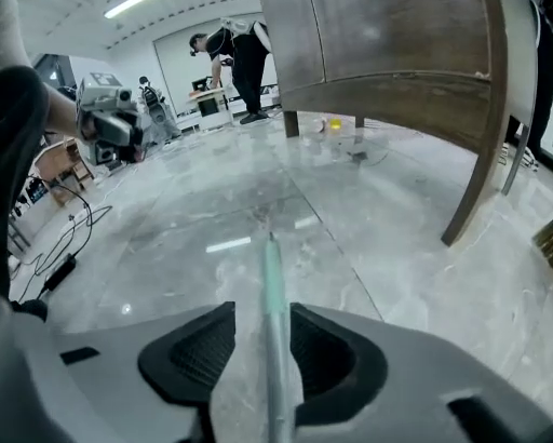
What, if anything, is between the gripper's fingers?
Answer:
A thin, pale green and whitish stick-like object
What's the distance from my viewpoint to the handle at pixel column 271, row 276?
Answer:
The image puts the handle at pixel column 271, row 276 at a depth of 7.4 in.
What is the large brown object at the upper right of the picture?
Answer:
A piece of wooden furniture with legs
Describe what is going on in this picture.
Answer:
A low wide-angle view shows a bright room with a shiny, pale marble-like floor, with a gripper's dark-padded fingers in the foreground around a slim stick-like object. Wooden furniture stands on the right, and a person in dark clothes and a cap leans over something in the background. At the left, part of another person is visible with a handheld device, and black cables lie on the floor.
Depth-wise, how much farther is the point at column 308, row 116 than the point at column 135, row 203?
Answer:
In this image, the point at column 308, row 116 is behind the point at column 135, row 203 by roughly 36.3 in.
